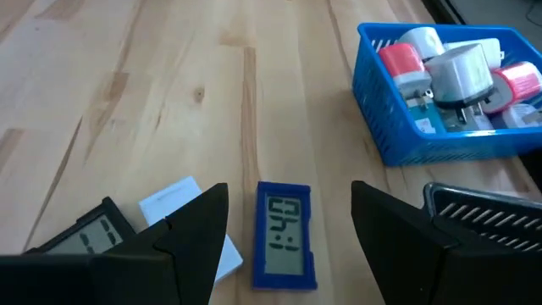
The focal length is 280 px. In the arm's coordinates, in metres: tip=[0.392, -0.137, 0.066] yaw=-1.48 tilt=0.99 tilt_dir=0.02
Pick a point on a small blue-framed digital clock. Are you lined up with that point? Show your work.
Small blue-framed digital clock: pixel (284, 235)
Where the gripper would land if lowered vertically: (277, 246)
Offset right in the picture ~ 0.004 m
Offset up in the picture ~ 0.007 m
Picture right, in the arm's axes = (cos(yaw), sin(yaw)) = (cos(-1.48), sin(-1.48)) = (0.091, -0.996)
Picture up, in the arm's axes = (-sin(yaw), cos(yaw)) = (0.996, 0.091)
Move = offset right * picture right + offset up * picture up = 0.004 * (0.091, -0.996) + 0.007 * (0.996, 0.091) = (0.007, -0.003) m
New position = tip + move = (0.392, -0.137) + (0.007, -0.003) = (0.399, -0.140) m
Distance to move = sqrt(0.007**2 + (-0.003)**2) = 0.008 m
Lined up (within 0.02 m)? 0.008 < 0.02, so yes
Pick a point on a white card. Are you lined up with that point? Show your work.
White card: pixel (170, 200)
Where the gripper would land if lowered vertically: (277, 246)
Offset right in the picture ~ -0.064 m
Offset up in the picture ~ 0.023 m
Picture right, in the arm's axes = (cos(yaw), sin(yaw)) = (cos(-1.48), sin(-1.48)) = (0.091, -0.996)
Picture up, in the arm's axes = (-sin(yaw), cos(yaw)) = (0.996, 0.091)
Move = offset right * picture right + offset up * picture up = -0.064 * (0.091, -0.996) + 0.023 * (0.996, 0.091) = (0.017, 0.066) m
New position = tip + move = (0.392, -0.137) + (0.017, 0.066) = (0.409, -0.071) m
Distance to move = sqrt(0.017**2 + 0.066**2) = 0.068 m
Lined up (within 0.02 m)? 0.068 >= 0.02, so no
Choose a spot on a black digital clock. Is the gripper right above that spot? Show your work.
Black digital clock: pixel (89, 233)
Where the gripper would land if lowered vertically: (277, 246)
Offset right in the picture ~ -0.105 m
Offset up in the picture ~ 0.004 m
Picture right, in the arm's axes = (cos(yaw), sin(yaw)) = (cos(-1.48), sin(-1.48)) = (0.091, -0.996)
Picture up, in the arm's axes = (-sin(yaw), cos(yaw)) = (0.996, 0.091)
Move = offset right * picture right + offset up * picture up = -0.105 * (0.091, -0.996) + 0.004 * (0.996, 0.091) = (-0.006, 0.105) m
New position = tip + move = (0.392, -0.137) + (-0.006, 0.105) = (0.386, -0.032) m
Distance to move = sqrt((-0.006)**2 + 0.105**2) = 0.105 m
Lined up (within 0.02 m)? 0.105 >= 0.02, so no
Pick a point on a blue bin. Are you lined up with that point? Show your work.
Blue bin: pixel (440, 93)
Where the gripper would land if lowered vertically: (277, 246)
Offset right in the picture ~ 0.108 m
Offset up in the picture ~ 0.092 m
Picture right, in the arm's axes = (cos(yaw), sin(yaw)) = (cos(-1.48), sin(-1.48)) = (0.091, -0.996)
Picture up, in the arm's axes = (-sin(yaw), cos(yaw)) = (0.996, 0.091)
Move = offset right * picture right + offset up * picture up = 0.108 * (0.091, -0.996) + 0.092 * (0.996, 0.091) = (0.101, -0.099) m
New position = tip + move = (0.392, -0.137) + (0.101, -0.099) = (0.493, -0.236) m
Distance to move = sqrt(0.101**2 + (-0.099)**2) = 0.141 m
Lined up (within 0.02 m)? 0.141 >= 0.02, so no
